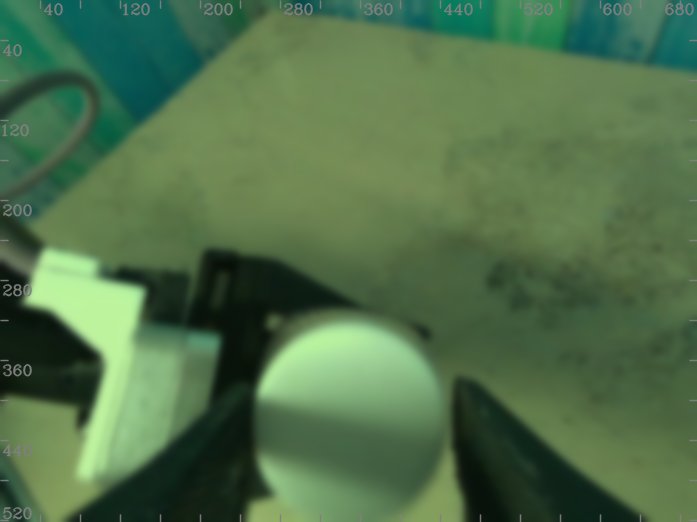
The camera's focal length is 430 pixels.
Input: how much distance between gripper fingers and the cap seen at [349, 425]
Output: 11 millimetres
